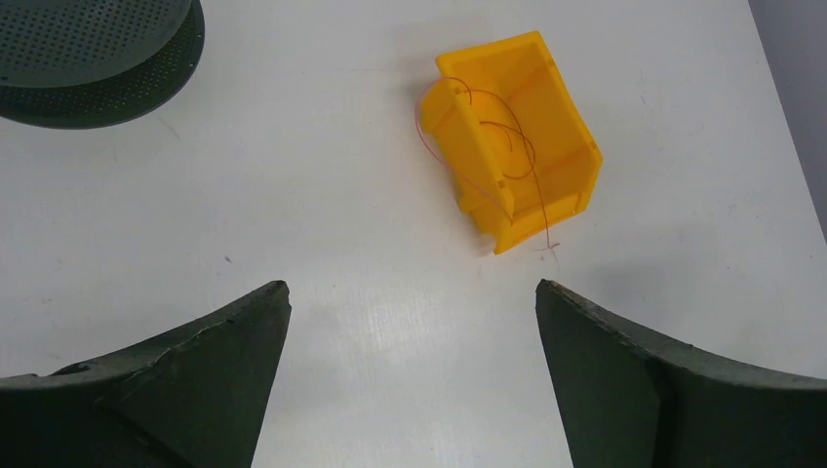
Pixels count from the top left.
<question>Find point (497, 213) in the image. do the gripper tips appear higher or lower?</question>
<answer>In the image, the gripper tips appear lower than point (497, 213).</answer>
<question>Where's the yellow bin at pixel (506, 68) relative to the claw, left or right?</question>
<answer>That's right.</answer>
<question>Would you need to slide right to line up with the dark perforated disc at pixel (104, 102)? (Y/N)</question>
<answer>N</answer>
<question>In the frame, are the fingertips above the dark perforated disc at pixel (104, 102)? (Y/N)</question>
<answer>N.</answer>
